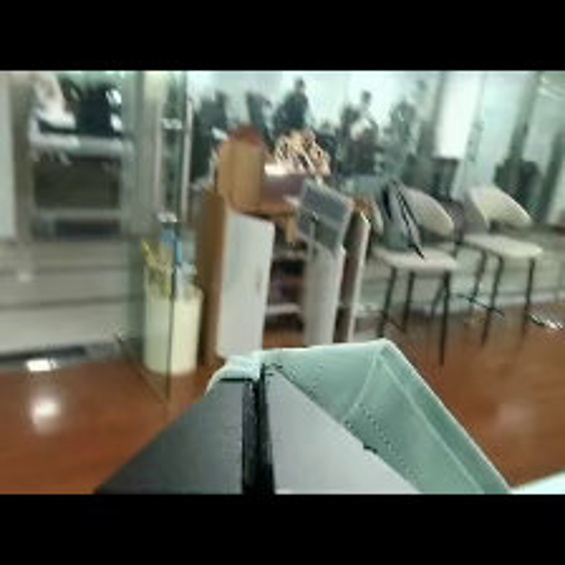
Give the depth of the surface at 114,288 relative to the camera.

9.6 feet

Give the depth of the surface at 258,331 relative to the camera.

9.0 feet

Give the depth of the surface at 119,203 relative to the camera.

9.1 feet

